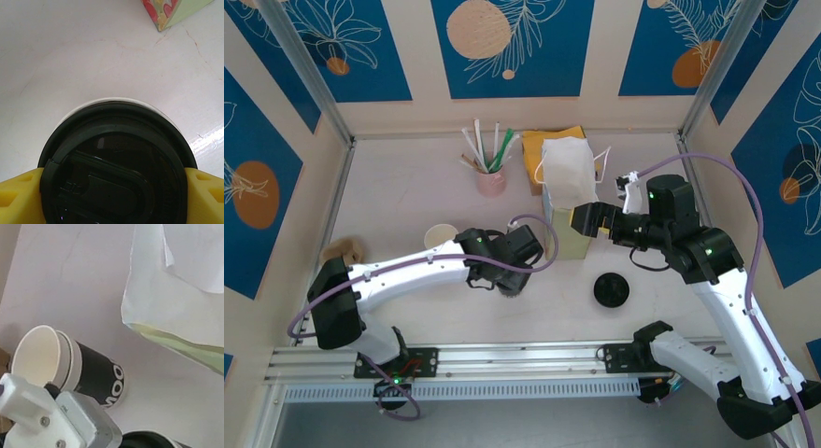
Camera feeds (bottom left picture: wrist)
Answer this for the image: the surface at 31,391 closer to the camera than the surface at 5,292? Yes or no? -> yes
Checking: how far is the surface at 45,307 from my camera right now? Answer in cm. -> Roughly 70.8 centimeters.
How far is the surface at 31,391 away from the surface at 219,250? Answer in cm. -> My estimate is 12.4 centimeters.
